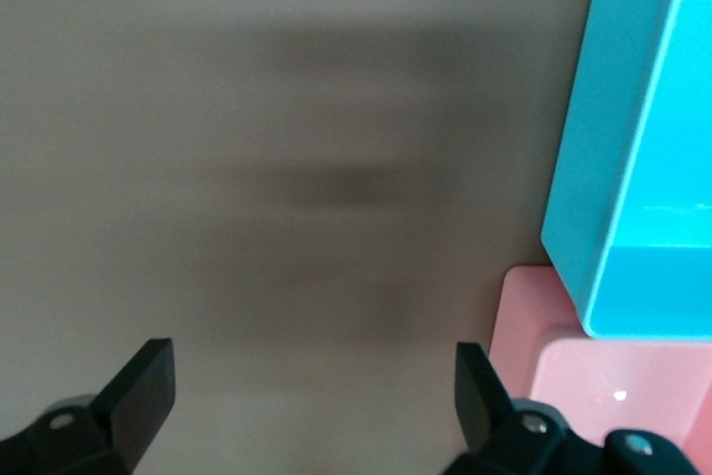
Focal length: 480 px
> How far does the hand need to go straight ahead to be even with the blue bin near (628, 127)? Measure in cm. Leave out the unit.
10.7
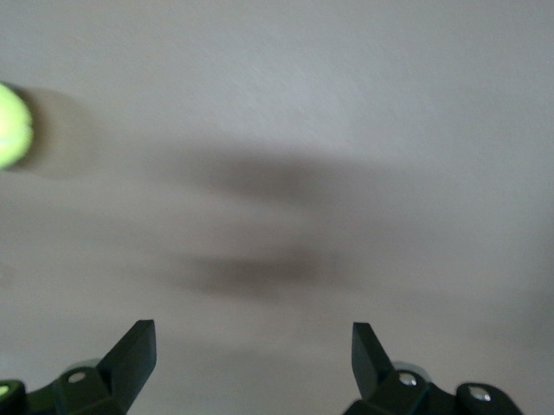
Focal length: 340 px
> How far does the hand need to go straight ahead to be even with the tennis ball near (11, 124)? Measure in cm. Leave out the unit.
8.8
